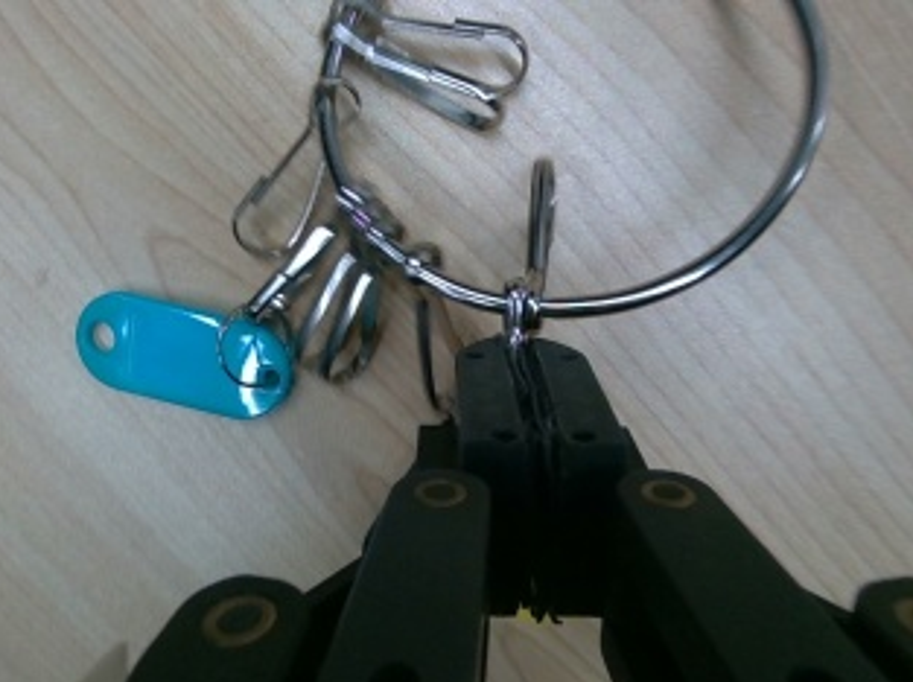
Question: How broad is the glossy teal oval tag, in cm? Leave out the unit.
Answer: 2.0

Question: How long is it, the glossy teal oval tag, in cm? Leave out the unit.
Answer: 4.5

